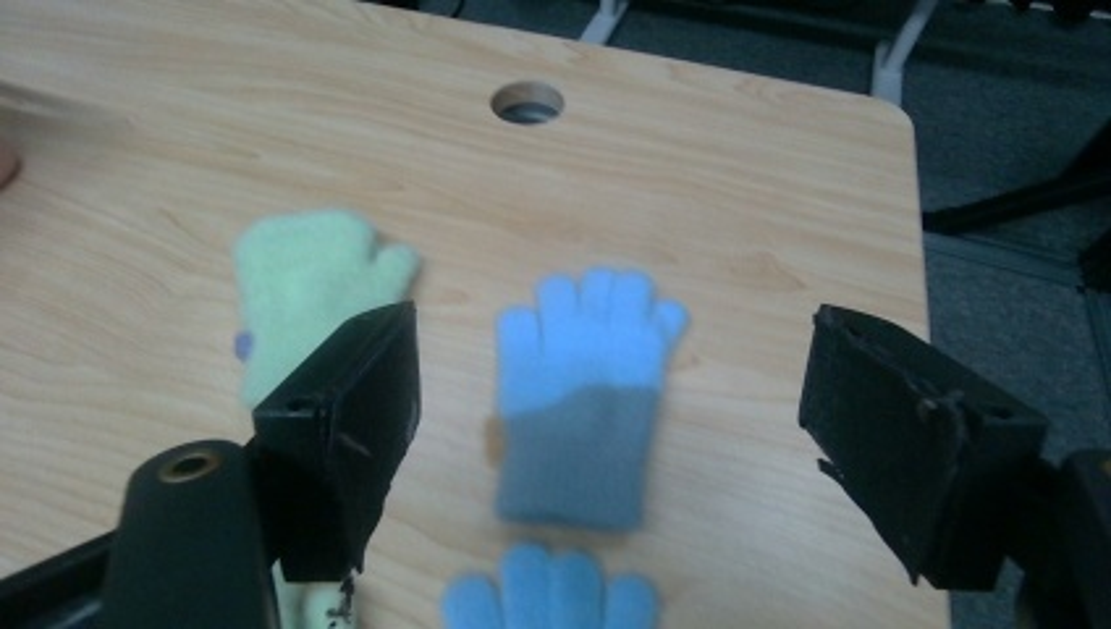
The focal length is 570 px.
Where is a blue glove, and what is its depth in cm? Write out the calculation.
Position in the image: (556, 596)
Edge pixels: (449, 585), (651, 585)
Size in the image = 651 - 449 = 202 px
Real size ~ 7.3 cm
Depth = focal length * real size / size in the image = 570 * 7.3 / 202 = 20.6 cm
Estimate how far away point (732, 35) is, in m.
1.545
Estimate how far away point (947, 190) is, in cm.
120.1
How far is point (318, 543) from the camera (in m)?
0.068
